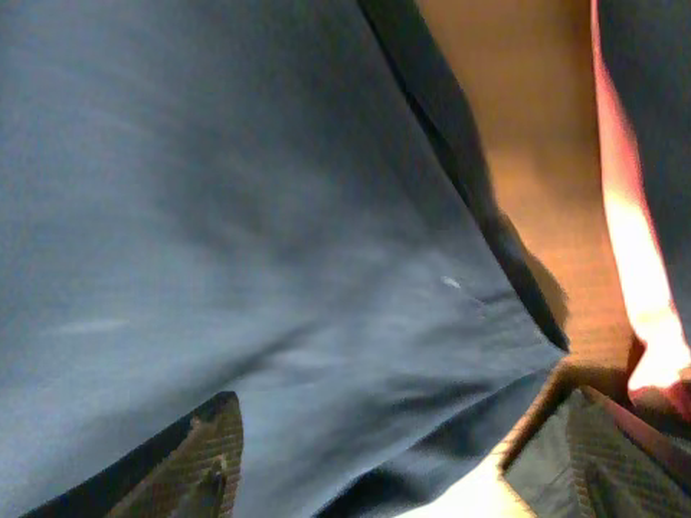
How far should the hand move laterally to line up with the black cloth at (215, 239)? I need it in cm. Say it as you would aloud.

left seven centimetres

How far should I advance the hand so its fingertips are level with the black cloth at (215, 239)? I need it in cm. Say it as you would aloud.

eight centimetres

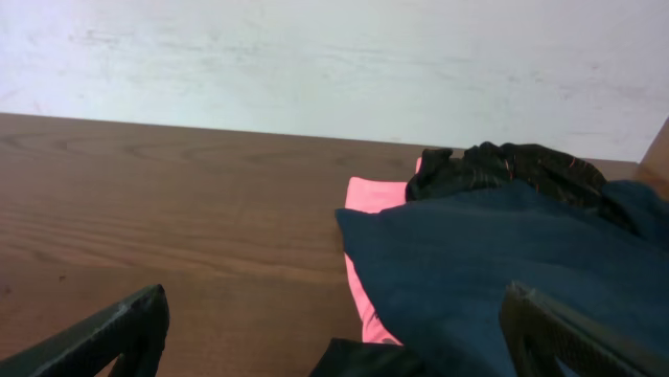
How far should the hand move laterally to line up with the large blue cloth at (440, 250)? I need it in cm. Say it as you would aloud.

right ten centimetres

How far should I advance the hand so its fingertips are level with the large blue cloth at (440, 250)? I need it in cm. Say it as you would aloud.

nineteen centimetres

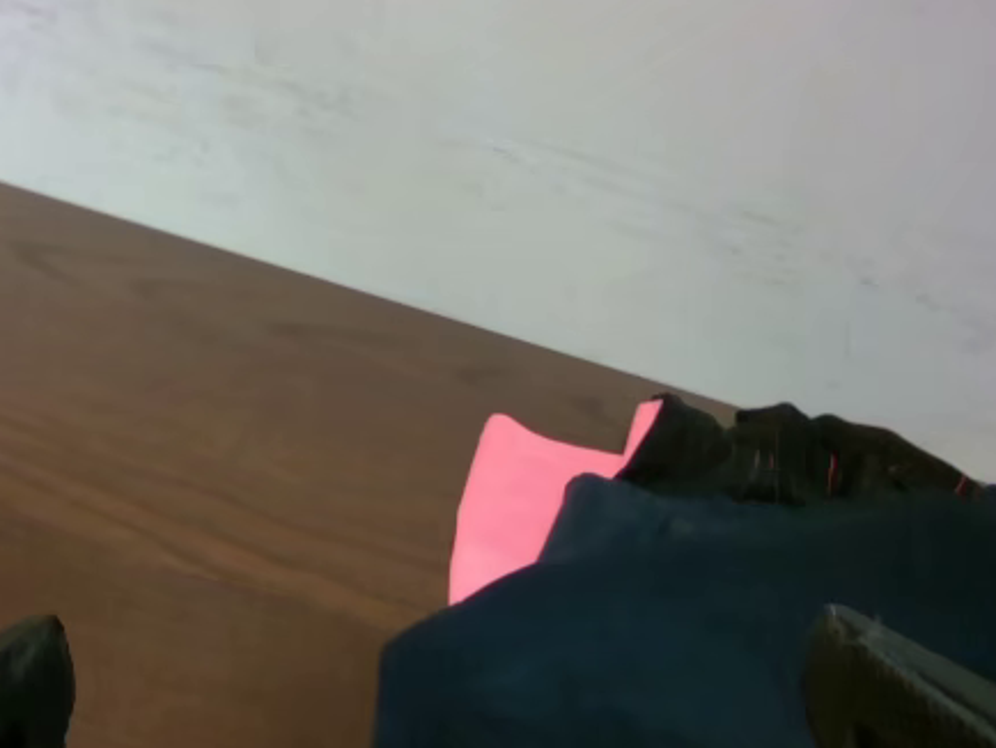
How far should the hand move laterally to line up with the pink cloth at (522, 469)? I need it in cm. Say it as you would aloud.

right five centimetres

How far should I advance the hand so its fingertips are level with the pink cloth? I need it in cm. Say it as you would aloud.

thirty-one centimetres

